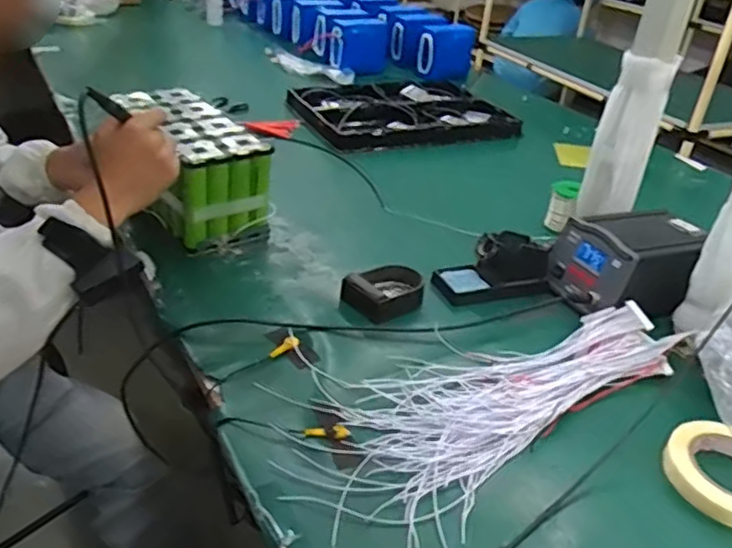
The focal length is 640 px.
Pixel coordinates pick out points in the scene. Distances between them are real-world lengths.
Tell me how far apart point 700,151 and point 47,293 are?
6.000 ft

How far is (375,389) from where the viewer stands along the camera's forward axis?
0.656m

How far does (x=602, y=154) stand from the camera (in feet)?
2.841

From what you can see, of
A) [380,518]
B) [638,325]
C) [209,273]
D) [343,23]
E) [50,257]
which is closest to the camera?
[380,518]

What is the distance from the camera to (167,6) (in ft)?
6.953

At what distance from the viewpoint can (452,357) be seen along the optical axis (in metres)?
0.735

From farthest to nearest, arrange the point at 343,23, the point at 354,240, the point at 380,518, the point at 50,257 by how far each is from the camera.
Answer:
the point at 343,23
the point at 354,240
the point at 50,257
the point at 380,518

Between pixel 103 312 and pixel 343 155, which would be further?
pixel 343 155

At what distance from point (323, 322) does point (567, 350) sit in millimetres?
288

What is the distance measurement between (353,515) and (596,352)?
0.354m

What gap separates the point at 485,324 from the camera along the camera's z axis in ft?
2.624

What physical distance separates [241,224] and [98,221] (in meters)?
0.279

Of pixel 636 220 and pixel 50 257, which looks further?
pixel 636 220

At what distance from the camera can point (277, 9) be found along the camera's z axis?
6.791 feet

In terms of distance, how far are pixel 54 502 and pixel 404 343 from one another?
0.767m

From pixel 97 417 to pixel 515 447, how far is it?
1.829ft

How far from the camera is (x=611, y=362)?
72.5 cm

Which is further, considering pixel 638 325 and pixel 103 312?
pixel 103 312

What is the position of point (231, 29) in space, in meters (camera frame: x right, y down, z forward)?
(-0.475, -0.866, 2.280)

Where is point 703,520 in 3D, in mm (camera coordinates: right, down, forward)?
(305, 224, 583)

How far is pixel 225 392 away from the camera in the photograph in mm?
654

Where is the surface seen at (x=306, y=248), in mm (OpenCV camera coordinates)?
(-86, -37, 927)

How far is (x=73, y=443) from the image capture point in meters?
0.845
